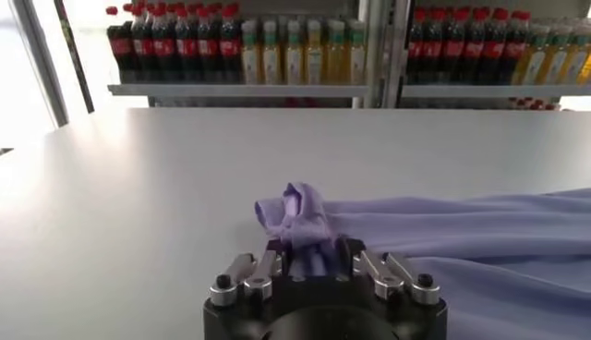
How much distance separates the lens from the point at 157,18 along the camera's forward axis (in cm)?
97.6

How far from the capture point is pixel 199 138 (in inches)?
17.09

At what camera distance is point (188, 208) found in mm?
289

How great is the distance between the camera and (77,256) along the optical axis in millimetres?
232

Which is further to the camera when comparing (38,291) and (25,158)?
(25,158)

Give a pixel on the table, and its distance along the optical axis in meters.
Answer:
(138, 175), 0.342 meters

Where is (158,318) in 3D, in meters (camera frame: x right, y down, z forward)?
(-0.085, 0.089, 0.188)

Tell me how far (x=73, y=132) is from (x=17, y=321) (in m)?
0.341

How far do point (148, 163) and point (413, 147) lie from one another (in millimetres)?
343

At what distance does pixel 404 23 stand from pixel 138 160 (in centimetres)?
82.2

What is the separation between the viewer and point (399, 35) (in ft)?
2.921

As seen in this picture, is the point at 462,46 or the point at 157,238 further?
the point at 462,46

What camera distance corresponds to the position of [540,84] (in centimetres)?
108.4

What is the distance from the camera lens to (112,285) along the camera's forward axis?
20.9 centimetres

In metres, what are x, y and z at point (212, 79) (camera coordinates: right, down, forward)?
(-0.286, -0.328, 1.051)

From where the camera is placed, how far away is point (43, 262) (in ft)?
0.739

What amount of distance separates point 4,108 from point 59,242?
2189mm

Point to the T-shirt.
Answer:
(297,214)

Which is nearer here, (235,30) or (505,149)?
(505,149)
